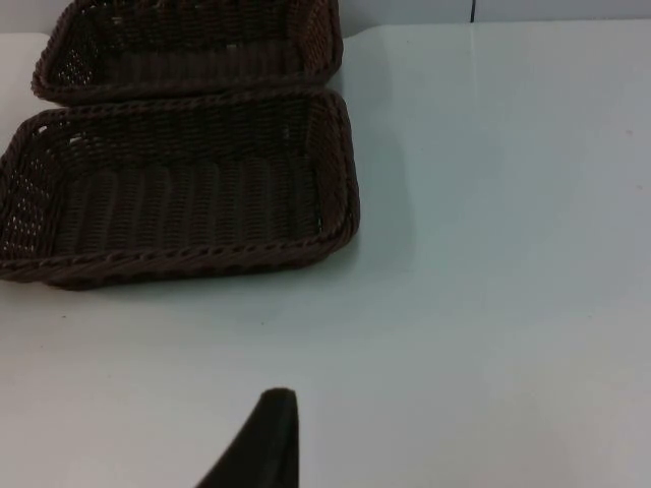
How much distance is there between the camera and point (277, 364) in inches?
17.79

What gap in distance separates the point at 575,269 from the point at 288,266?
22.4cm

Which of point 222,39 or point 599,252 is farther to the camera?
point 222,39

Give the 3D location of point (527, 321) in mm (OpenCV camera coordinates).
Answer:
(150, 44, 459)

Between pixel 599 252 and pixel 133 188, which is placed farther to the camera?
pixel 133 188

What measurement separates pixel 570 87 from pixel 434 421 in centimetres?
39.9

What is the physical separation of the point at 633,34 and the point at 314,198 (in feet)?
1.401

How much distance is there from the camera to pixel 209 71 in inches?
26.60

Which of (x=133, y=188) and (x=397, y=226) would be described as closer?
(x=397, y=226)

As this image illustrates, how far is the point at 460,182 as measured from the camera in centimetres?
55.9

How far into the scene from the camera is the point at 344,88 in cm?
66.4

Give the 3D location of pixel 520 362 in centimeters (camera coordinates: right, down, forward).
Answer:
(13.8, 7.1, 43.8)

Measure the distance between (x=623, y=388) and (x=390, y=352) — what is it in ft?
0.514

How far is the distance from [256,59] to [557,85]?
0.318m

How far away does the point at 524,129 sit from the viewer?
1.965ft

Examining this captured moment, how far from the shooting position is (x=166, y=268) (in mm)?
457

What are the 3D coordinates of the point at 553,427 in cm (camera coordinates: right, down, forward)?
(14.9, 10.8, 40.6)

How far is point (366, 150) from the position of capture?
59.7cm

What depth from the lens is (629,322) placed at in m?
0.452

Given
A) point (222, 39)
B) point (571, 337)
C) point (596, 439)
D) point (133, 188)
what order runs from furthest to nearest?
point (222, 39) → point (133, 188) → point (571, 337) → point (596, 439)

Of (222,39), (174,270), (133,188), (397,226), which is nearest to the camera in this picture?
(174,270)

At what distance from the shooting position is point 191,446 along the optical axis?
0.416m

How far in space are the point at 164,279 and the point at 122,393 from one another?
0.098 m
